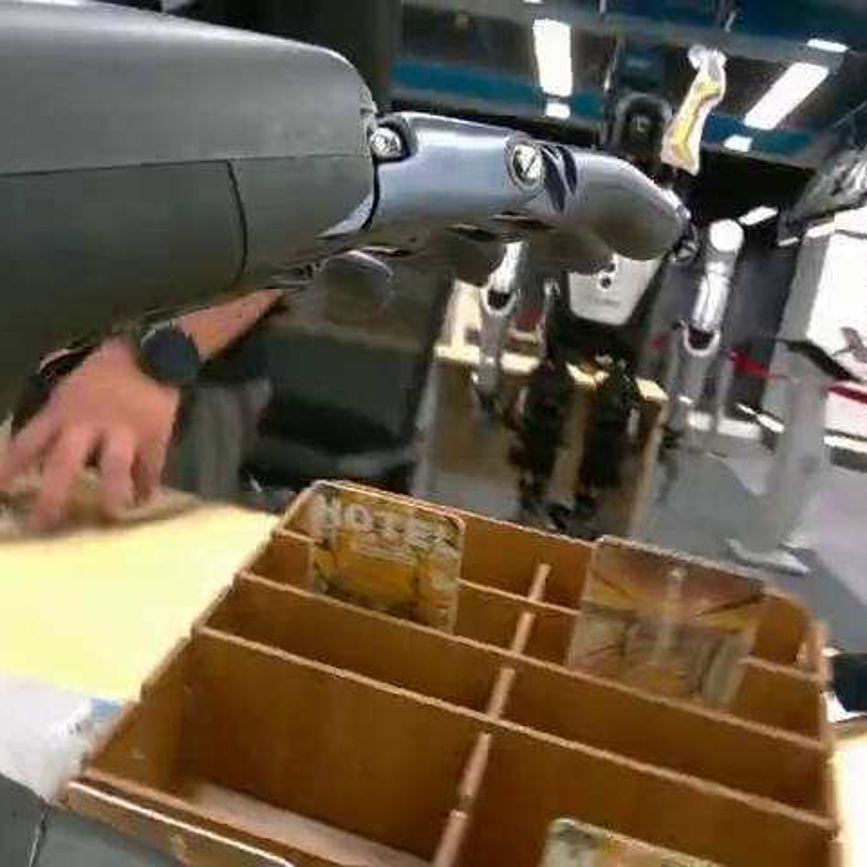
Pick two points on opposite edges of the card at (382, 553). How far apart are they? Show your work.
True size ≈ 5.6 cm
Endpoints: (310, 535), (459, 572)
Size in the image = √((459 - 310)² + (572 - 535)²) = 154 px
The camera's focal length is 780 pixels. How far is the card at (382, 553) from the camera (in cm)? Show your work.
Depth = focal length × true size / size in the image = 780 × 5.6 / 154 = 28.4 cm
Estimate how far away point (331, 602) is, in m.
0.270
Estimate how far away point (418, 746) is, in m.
0.246
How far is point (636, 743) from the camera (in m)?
0.253
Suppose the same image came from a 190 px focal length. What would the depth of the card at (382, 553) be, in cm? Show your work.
Depth = focal length × true size / size in the image = 190 × 5.6 / 154 = 6.9 cm
